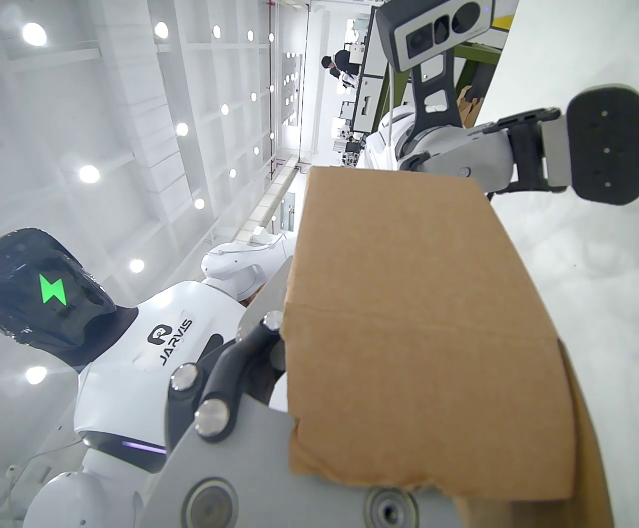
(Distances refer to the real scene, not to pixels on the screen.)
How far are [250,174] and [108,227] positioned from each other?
12.515 feet

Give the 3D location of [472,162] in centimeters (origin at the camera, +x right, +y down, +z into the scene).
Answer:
(10.8, -5.7, 15.3)

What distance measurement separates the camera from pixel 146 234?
170.07 inches

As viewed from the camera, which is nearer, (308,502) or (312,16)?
(308,502)

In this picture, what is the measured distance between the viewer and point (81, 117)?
3081mm

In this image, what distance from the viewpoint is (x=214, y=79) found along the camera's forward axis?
4884 mm

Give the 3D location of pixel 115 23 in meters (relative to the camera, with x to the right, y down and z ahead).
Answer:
(-2.757, -3.170, 3.010)

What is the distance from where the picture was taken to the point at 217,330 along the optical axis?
38.0 cm

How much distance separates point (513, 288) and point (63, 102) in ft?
15.514

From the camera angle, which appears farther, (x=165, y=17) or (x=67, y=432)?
(x=165, y=17)

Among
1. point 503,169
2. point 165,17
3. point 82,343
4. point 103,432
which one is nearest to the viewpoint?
point 503,169

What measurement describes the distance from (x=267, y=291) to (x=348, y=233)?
44 millimetres

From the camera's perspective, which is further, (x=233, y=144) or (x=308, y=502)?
(x=233, y=144)

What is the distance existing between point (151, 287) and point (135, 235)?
107.3cm

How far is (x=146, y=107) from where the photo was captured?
3.819m

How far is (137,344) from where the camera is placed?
33.2cm

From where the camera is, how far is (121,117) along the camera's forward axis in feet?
11.839

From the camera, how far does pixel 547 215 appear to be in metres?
0.289

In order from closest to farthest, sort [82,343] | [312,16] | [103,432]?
[103,432] → [82,343] → [312,16]

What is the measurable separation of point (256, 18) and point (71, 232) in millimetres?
6241

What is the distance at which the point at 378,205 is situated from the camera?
8.7 centimetres

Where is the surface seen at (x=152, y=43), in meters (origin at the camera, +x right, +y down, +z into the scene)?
(-2.564, -3.313, 3.599)

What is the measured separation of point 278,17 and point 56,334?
8.295 meters
